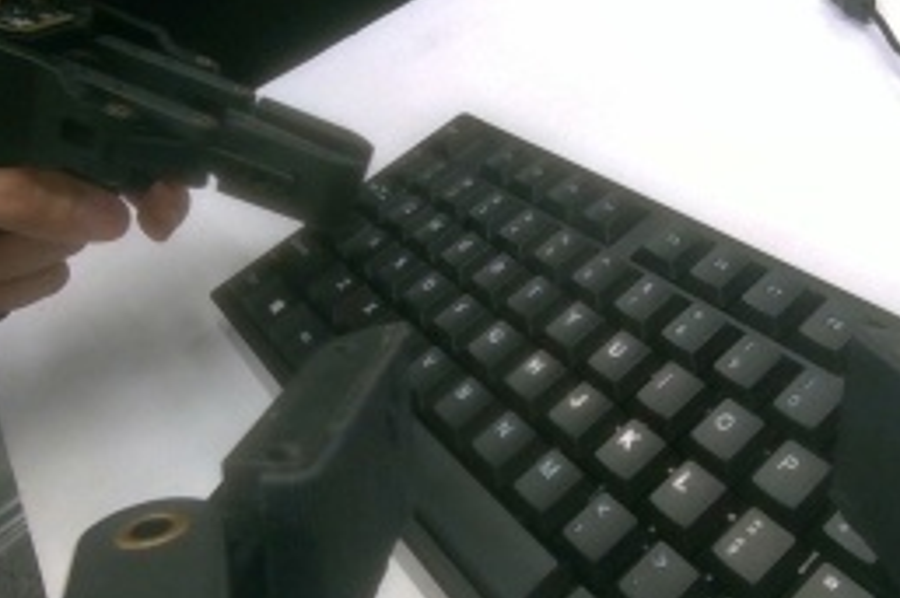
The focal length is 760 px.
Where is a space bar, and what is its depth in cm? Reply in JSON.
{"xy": [478, 529], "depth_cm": 18.4}
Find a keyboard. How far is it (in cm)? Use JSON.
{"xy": [642, 550], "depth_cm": 17.1}
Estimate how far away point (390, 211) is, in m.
0.282
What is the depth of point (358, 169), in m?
0.237
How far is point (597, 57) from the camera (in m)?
0.366
